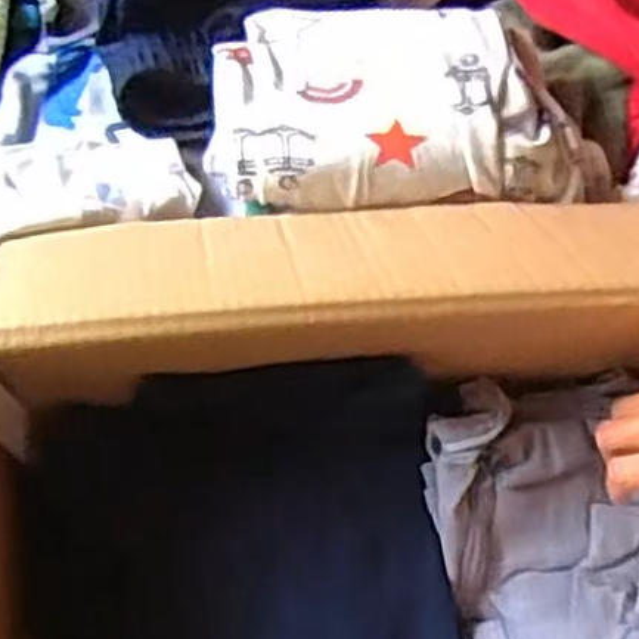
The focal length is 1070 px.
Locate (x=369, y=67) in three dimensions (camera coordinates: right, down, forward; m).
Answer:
(0.029, -0.151, 0.643)

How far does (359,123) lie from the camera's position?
0.63 meters

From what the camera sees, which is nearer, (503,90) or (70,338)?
(70,338)

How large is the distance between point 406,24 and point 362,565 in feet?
1.07

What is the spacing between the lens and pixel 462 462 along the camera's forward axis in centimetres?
59.8

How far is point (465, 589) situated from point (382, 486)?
75 mm

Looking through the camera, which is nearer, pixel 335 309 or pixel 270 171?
pixel 335 309

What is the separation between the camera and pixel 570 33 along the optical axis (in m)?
0.71

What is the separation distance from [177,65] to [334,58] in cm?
10.4

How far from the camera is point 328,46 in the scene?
647 millimetres

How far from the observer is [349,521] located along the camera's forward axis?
615 mm

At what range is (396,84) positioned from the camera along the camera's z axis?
2.094 ft

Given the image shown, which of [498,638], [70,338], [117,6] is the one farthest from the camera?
[117,6]

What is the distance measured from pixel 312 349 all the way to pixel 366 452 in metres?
0.10

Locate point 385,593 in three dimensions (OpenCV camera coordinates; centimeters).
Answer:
(3.7, 15.4, 60.1)

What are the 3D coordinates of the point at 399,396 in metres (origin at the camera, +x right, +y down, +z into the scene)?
(0.046, 0.045, 0.627)

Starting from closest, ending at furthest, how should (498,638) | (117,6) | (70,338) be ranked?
(70,338)
(498,638)
(117,6)

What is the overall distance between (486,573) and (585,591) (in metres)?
0.06

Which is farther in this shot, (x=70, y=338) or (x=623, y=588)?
(x=623, y=588)

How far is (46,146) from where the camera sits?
69.5 cm

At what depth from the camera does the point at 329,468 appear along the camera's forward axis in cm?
62.2

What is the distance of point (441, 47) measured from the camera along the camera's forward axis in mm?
648

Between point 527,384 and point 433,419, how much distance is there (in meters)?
0.08
